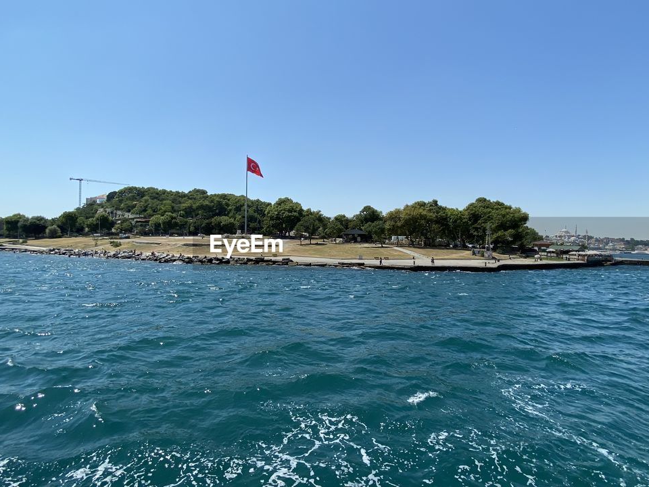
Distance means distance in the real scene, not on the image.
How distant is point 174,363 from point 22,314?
41.7 ft

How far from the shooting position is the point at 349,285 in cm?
3127

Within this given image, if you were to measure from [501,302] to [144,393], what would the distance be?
2285 cm

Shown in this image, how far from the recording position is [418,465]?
6645 mm

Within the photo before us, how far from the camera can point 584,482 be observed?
20.6 feet

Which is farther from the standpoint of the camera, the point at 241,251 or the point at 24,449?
the point at 241,251

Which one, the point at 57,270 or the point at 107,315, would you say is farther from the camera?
the point at 57,270

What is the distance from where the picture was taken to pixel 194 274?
3850 cm

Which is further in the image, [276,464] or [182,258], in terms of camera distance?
[182,258]

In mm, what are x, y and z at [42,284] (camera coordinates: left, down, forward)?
(23310, 3430, 29570)

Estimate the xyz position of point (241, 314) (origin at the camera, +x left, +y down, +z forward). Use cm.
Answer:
(447, 383, 1931)

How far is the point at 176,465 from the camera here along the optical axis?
641 cm

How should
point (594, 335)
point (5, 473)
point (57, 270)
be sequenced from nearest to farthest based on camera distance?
point (5, 473), point (594, 335), point (57, 270)

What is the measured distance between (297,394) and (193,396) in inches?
104

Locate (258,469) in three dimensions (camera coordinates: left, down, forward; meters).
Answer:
(1.18, 4.06, 6.41)

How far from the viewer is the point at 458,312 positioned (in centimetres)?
2100

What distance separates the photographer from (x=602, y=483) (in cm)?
623

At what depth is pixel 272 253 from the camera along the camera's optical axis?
60569 mm

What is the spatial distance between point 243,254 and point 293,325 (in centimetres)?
4201

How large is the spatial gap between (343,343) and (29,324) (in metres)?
14.5

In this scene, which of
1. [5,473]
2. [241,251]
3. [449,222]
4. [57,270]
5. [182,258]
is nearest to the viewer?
[5,473]

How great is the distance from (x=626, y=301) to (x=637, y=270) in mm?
38972

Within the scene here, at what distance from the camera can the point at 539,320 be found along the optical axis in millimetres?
19456
